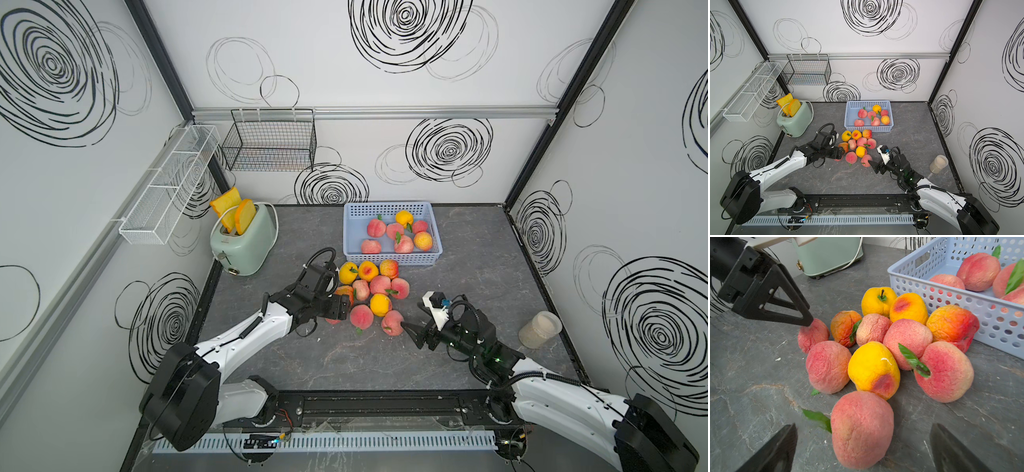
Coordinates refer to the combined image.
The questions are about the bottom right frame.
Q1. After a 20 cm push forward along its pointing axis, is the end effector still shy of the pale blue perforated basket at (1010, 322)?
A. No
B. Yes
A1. A. No

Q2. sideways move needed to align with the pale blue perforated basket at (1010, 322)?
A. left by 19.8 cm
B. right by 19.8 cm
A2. B. right by 19.8 cm

